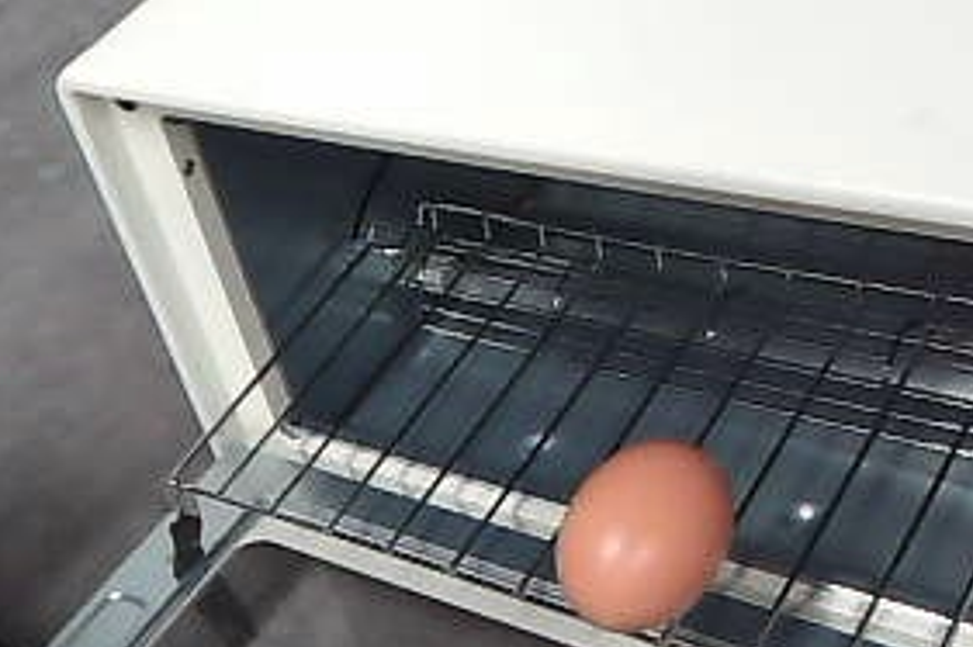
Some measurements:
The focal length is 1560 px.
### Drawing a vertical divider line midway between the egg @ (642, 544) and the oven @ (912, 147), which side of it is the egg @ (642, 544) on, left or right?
Left

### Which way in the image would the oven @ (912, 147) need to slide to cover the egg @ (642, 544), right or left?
Left

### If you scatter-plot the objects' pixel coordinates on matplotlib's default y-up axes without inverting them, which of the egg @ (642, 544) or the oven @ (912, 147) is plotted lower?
The oven

